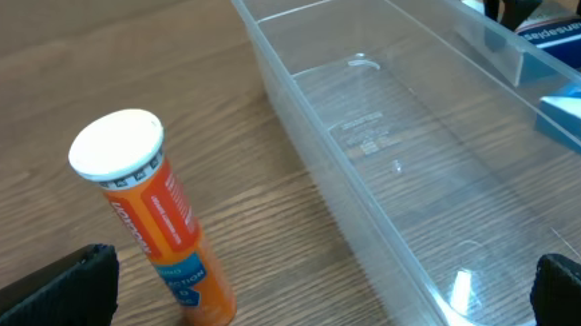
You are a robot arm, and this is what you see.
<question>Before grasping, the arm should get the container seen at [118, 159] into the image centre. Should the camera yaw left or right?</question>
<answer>left</answer>
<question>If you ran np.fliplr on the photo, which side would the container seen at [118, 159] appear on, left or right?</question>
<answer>right</answer>
